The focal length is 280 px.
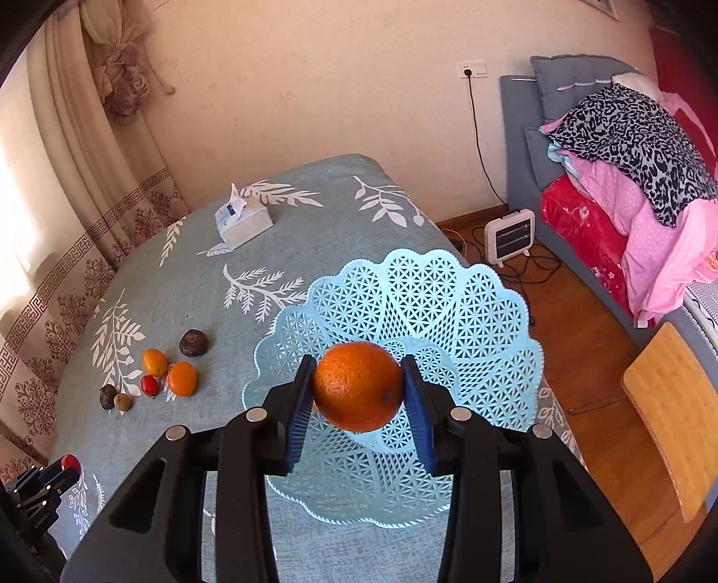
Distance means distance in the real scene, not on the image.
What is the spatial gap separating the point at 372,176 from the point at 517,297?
44.3cm

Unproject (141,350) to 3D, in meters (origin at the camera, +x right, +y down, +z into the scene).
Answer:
(-0.351, 0.093, 0.345)

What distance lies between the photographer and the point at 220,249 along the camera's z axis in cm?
48.4

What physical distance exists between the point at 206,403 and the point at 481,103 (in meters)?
1.593

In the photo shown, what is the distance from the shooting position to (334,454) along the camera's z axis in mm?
188

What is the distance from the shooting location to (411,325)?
0.246m

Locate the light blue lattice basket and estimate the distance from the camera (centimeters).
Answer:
(471, 314), 20.7 centimeters

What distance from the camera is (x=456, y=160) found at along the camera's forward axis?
127.5 cm

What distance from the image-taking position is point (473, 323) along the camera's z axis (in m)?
0.206

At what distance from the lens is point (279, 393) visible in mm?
91

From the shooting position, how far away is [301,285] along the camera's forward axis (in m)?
0.350

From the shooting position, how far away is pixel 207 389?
26.8 centimetres

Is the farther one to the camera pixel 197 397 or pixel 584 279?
pixel 584 279

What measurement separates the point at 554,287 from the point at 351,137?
3.924ft

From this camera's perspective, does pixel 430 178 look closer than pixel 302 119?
No

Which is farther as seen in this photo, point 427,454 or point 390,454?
point 390,454

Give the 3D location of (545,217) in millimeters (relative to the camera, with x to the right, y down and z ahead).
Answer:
(953, -385, 1112)

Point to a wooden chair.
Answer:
(673, 413)

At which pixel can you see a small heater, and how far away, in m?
(510,236), 1.187 m

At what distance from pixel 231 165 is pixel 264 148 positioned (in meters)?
0.178
